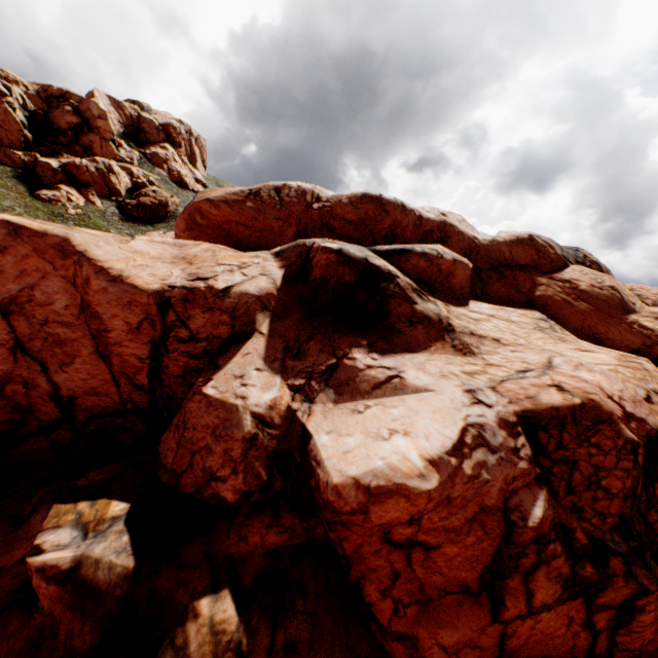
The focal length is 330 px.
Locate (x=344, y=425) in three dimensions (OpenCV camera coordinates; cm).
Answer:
(58, 352, 1206)

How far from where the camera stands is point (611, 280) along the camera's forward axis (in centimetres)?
2458

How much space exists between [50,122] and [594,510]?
8341cm

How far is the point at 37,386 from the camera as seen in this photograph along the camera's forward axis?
1539 centimetres

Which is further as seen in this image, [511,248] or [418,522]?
[511,248]

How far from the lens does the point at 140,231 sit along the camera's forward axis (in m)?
50.8

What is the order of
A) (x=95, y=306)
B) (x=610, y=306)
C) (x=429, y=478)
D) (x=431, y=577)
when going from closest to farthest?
(x=429, y=478), (x=431, y=577), (x=95, y=306), (x=610, y=306)

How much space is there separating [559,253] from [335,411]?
78.8ft

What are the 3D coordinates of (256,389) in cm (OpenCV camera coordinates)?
(-275, 228, 1248)

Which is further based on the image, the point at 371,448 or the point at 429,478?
the point at 371,448

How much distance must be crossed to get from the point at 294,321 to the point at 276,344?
2095 millimetres

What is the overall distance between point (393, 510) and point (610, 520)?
269 inches

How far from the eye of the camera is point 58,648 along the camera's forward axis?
29.5 ft

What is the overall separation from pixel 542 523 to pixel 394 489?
457cm

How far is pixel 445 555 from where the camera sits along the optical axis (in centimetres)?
967

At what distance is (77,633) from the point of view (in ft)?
27.6

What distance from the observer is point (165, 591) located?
922 cm

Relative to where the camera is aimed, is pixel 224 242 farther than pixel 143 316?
Yes

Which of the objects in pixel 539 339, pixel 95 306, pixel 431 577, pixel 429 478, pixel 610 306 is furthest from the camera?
pixel 610 306

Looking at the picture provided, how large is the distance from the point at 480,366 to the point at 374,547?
8.59 meters

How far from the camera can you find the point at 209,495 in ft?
36.3

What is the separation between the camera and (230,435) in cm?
1134

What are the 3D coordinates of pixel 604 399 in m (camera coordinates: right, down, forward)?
(9.67, 2.48, 11.57)
